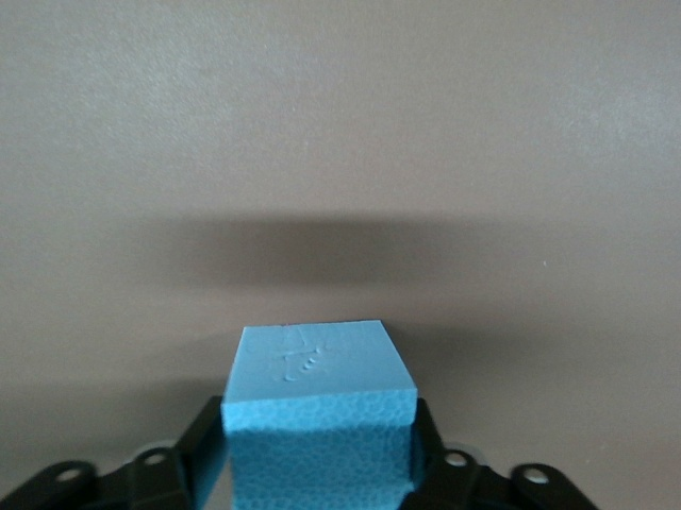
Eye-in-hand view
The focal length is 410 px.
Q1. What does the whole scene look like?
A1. A pale blue block with a textured front and some marks pressed into its top is between the black fingers of a gripper at the bottom of the view. Behind it is a plain, greyish-beige surface with soft, dark shadows across it. Nothing else stands out in the scene.

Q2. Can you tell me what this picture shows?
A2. A light blue foam-like block sits between two black gripper fingers, in front of a plain greyish-beige surface.

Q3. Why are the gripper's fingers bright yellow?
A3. They aren't yellow; they're black.

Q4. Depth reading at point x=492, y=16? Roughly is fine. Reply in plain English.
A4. Point x=492, y=16 appears at a camera distance of 0.16 m.

